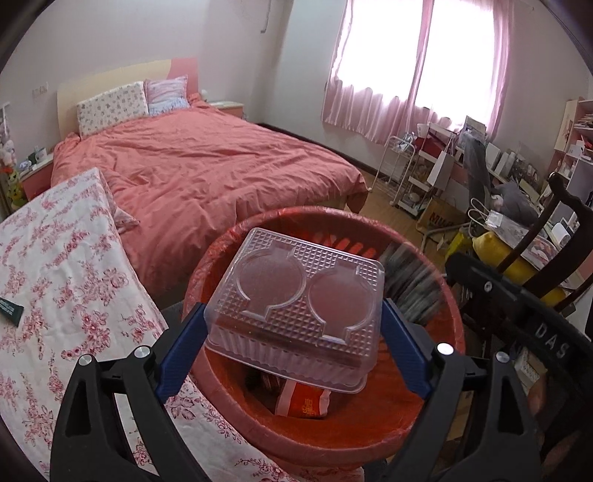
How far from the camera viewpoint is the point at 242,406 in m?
0.126

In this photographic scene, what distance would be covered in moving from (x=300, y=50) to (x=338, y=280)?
308.9 cm

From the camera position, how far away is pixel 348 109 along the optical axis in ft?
6.989

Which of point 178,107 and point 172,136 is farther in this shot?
point 178,107

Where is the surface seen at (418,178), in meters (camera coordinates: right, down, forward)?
(1.045, -0.547, 1.696)

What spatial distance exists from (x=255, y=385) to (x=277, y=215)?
270 mm

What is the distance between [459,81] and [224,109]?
91.43 inches

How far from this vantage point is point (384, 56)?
156.5 cm

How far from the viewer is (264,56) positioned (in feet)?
7.455

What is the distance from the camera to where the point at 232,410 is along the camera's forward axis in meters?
0.114

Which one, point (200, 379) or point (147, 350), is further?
point (200, 379)

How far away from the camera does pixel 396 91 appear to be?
5.566 feet

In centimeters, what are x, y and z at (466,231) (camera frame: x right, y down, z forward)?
(118.4, -7.3, 125.7)

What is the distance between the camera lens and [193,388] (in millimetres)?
115

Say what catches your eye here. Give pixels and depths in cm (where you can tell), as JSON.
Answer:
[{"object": "floral cloth", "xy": [92, 284]}, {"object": "pink bed", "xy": [208, 167], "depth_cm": 85.6}, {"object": "dark wooden chair", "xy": [567, 252]}, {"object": "red basket", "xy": [334, 214], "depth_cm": 28.9}, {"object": "dark green tube", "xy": [9, 308]}, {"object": "pink-flowered cloth", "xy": [74, 278]}]

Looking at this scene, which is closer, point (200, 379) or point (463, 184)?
point (200, 379)

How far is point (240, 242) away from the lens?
9.43 inches

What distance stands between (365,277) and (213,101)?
2.900 meters
